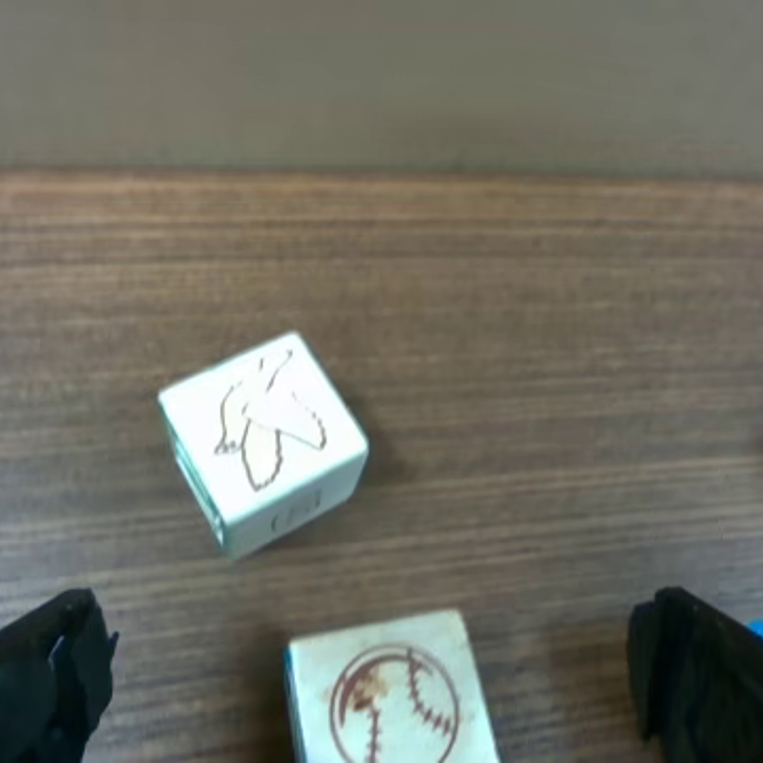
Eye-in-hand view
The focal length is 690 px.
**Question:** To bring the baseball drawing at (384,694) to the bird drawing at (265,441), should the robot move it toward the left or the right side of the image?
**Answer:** Left

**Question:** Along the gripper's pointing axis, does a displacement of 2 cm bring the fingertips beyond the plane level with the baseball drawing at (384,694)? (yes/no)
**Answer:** Yes

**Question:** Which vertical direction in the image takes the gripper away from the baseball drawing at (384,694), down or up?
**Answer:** Up

